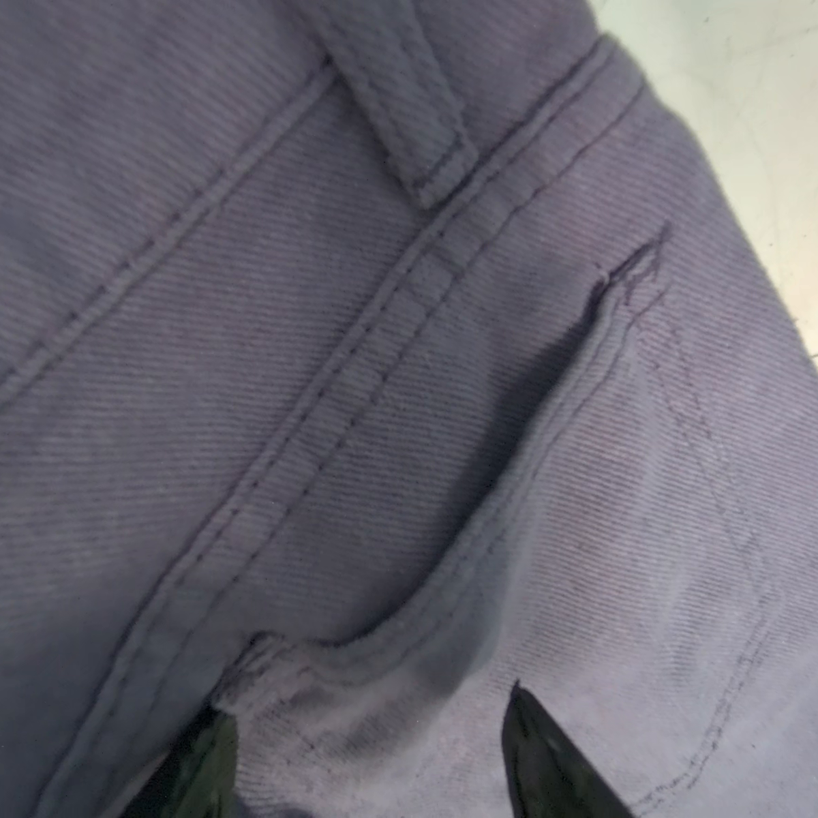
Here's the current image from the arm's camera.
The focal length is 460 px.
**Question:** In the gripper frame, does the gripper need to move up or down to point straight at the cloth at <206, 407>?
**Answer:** In the gripper's own frame, the vertical direction toward the cloth at <206, 407> is up.

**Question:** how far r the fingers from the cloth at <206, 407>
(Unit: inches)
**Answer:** The fingertips are 2.5 in from the cloth at <206, 407>.

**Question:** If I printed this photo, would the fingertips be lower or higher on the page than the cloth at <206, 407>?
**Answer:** The fingertips are lower in the photo.

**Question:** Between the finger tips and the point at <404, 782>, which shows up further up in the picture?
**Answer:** The finger tips are further up in the picture.

